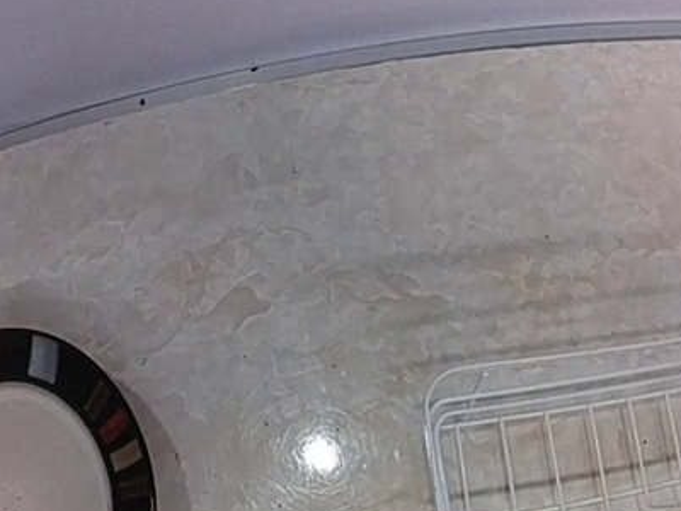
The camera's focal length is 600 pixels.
Could you work out the distance between the surface at 407,242 and the surface at 521,258?
Answer: 3.3 in
Find out if the surface at 521,258 is farther than 10 in from the camera
Answer: yes
So how far away from us is the surface at 378,200 in this picture?
Answer: 17.6 in
Tell me how far into the scene the surface at 457,341 sits, measured from the camera.
Answer: 15.8 in
